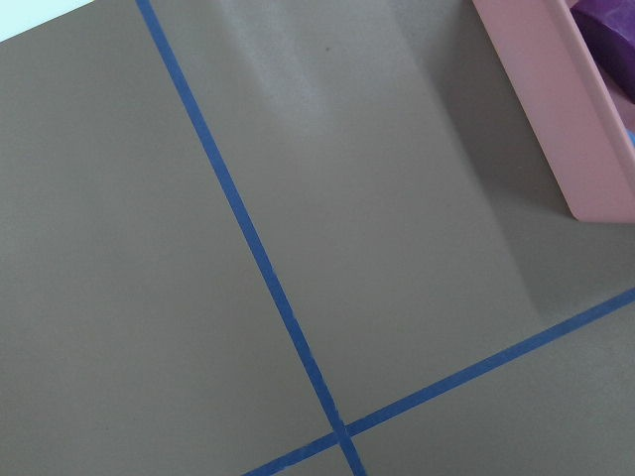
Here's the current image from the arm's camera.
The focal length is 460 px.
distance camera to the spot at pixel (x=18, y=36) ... 38 cm
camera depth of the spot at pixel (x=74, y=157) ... 37 cm
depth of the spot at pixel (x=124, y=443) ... 36 cm
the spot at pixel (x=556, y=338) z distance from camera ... 37 cm
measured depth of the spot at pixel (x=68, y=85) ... 37 cm
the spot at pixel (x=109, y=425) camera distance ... 36 cm
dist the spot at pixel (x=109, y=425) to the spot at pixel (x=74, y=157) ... 22 cm
